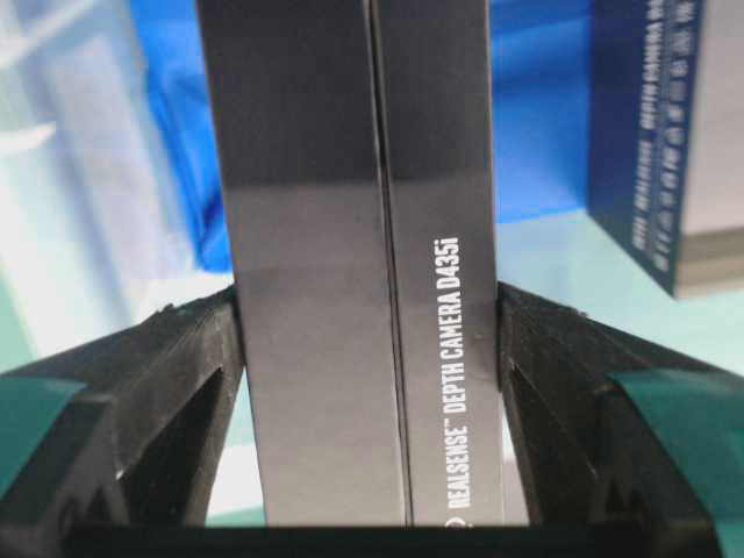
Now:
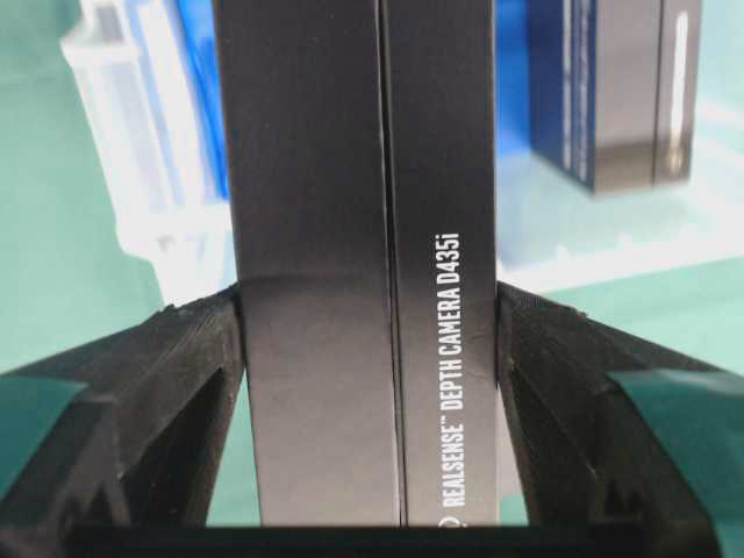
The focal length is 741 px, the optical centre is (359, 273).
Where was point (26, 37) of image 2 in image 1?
out of view
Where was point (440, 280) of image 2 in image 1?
moved
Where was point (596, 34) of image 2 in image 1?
[697, 91]
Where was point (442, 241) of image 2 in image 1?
moved
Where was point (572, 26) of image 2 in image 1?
[658, 73]
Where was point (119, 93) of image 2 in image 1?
[16, 198]
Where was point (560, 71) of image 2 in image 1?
[637, 130]
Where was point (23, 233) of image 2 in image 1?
out of view
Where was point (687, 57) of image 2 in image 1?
out of view
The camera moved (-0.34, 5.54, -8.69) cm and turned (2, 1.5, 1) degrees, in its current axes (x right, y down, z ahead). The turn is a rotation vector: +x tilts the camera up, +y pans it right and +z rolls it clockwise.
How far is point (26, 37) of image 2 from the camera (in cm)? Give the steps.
In image 1: out of view, so can't triangulate
Estimated depth ~ 40.6 cm
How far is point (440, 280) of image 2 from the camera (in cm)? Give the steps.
In image 1: it moved, so can't triangulate
Estimated depth ~ 15.1 cm
